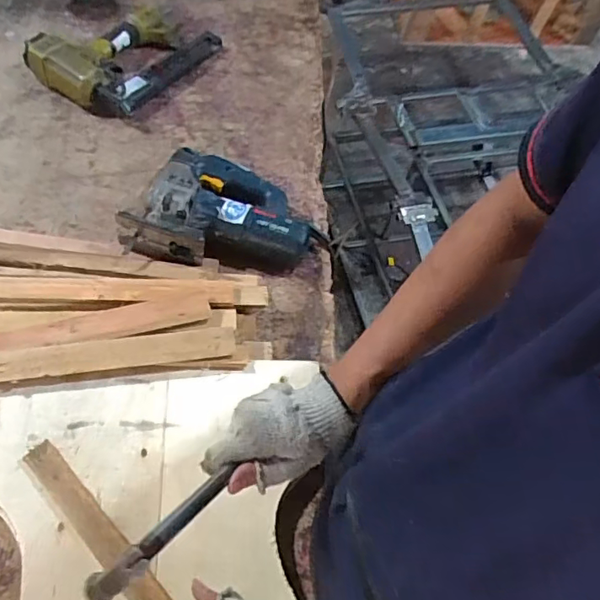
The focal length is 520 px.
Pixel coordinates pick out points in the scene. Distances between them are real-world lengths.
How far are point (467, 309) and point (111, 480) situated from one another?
16.08 inches

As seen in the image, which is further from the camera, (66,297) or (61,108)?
(61,108)

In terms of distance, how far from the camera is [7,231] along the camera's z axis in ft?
2.33

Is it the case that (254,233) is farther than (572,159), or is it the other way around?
(254,233)

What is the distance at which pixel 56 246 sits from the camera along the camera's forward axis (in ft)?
2.31

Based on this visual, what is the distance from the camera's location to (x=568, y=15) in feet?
6.98

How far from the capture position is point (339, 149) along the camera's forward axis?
1793mm

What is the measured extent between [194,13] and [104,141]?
353mm

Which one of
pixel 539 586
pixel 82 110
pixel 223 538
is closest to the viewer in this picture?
pixel 539 586

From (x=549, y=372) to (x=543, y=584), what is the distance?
0.379ft

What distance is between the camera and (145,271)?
684mm

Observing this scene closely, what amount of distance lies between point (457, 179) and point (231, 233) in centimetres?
119.2

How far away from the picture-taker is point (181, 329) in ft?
2.06

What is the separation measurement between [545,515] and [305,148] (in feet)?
2.24

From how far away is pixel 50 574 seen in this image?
505mm

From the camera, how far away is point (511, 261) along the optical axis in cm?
48.0

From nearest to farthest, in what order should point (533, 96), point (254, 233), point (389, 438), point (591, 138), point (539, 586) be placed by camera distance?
point (539, 586) → point (591, 138) → point (389, 438) → point (254, 233) → point (533, 96)

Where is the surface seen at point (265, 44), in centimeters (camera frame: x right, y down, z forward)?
(-6.7, -47.4, 97.3)

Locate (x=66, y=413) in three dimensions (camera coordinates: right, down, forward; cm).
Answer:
(-27.6, 13.4, 58.7)

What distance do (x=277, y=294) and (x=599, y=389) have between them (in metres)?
0.51

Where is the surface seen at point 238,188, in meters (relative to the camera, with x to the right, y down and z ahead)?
(-0.092, -0.165, 0.767)

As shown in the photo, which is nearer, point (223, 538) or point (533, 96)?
point (223, 538)

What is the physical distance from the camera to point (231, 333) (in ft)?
2.07
